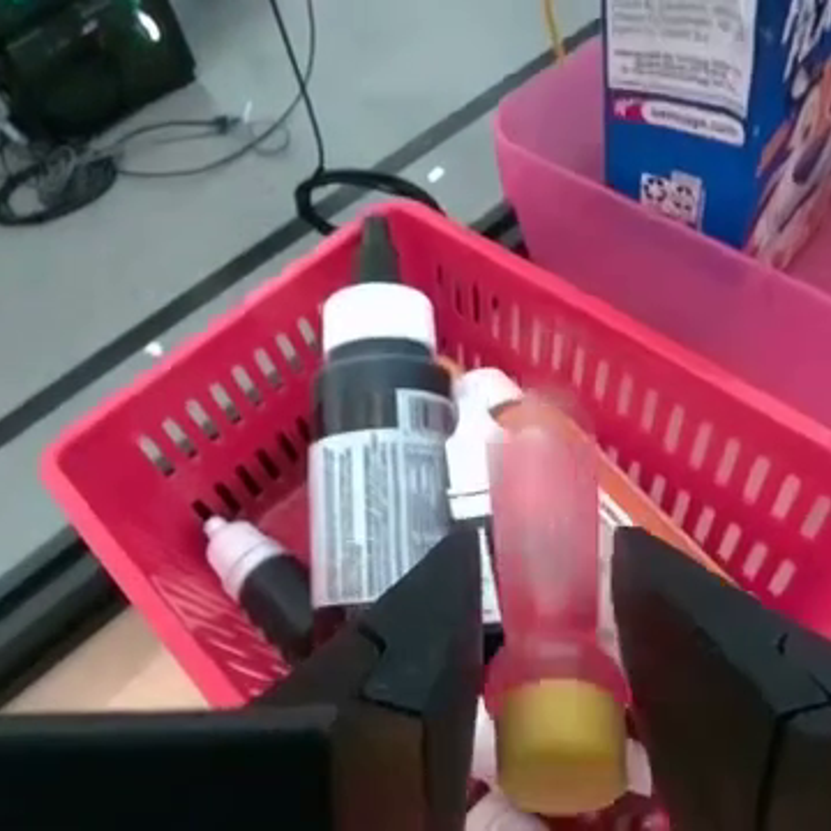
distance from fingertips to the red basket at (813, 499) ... 6.7cm
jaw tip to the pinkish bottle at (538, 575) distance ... 1.4cm
